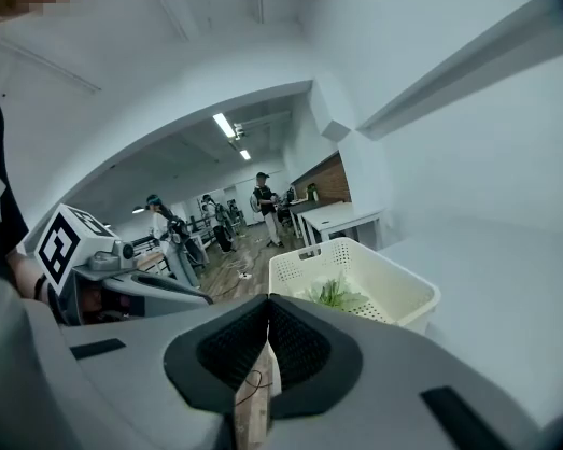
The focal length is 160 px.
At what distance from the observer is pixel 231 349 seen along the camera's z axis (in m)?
0.076

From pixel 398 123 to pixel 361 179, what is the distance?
0.594m

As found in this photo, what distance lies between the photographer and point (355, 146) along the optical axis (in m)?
1.324

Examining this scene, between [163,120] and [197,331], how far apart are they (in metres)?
1.984

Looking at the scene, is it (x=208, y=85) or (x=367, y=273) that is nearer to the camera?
(x=367, y=273)

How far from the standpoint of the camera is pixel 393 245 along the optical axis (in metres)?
0.626

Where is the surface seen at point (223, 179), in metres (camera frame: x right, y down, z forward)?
(-1.857, -1.453, 4.857)

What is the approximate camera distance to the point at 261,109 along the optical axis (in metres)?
2.892

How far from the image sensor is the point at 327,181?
8.871 ft

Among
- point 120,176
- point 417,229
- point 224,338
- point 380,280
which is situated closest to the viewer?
point 224,338

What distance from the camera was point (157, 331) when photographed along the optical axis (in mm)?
57

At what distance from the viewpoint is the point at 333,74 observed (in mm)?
1155

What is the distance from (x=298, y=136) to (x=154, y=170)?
399.3cm

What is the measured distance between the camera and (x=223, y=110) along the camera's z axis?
145.1 cm

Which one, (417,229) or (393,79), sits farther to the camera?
(417,229)

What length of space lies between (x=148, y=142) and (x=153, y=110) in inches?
15.07

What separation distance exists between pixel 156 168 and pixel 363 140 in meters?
4.890

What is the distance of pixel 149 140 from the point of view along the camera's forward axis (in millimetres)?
1345

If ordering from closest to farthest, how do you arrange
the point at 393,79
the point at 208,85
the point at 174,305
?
the point at 174,305 → the point at 393,79 → the point at 208,85

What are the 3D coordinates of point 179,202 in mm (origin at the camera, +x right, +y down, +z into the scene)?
(-3212, -653, 4517)

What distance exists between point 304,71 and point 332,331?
1974mm

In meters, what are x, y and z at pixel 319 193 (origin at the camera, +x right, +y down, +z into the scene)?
(0.787, -0.651, 3.304)

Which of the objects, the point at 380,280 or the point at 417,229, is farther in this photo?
the point at 417,229
